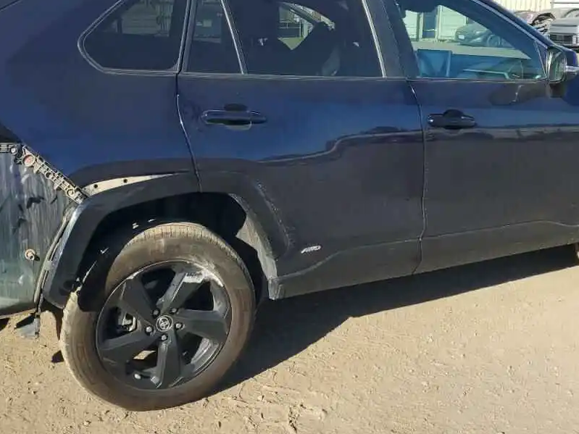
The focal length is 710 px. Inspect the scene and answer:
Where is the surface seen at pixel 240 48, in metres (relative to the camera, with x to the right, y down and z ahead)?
(-0.21, -0.74, 3.10)

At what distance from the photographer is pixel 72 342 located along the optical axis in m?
2.91

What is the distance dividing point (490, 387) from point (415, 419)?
48 cm

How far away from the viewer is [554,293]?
14.6 feet

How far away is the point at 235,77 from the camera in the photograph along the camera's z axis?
3046 millimetres

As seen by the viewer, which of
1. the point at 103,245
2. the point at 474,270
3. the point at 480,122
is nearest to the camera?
the point at 103,245

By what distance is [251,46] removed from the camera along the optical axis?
3.13 m

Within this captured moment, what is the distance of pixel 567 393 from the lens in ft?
11.1

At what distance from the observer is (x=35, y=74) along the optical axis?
2672 millimetres

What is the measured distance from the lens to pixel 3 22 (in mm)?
2696

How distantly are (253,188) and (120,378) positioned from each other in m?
0.98

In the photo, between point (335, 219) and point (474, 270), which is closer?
point (335, 219)

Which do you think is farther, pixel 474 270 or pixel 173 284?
pixel 474 270

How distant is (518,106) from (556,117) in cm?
28

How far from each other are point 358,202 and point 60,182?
1.34 metres

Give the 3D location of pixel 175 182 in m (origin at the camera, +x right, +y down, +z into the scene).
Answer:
(-0.46, -0.14, 2.86)

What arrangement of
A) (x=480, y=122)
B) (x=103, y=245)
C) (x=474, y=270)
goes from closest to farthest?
1. (x=103, y=245)
2. (x=480, y=122)
3. (x=474, y=270)

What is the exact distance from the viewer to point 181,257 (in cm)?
300

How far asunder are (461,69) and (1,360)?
280 centimetres

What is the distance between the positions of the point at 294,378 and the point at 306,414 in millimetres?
300

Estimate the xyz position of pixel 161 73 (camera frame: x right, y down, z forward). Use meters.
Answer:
(-0.53, -0.59, 2.91)

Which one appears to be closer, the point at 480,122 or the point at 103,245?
the point at 103,245

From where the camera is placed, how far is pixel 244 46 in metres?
3.11
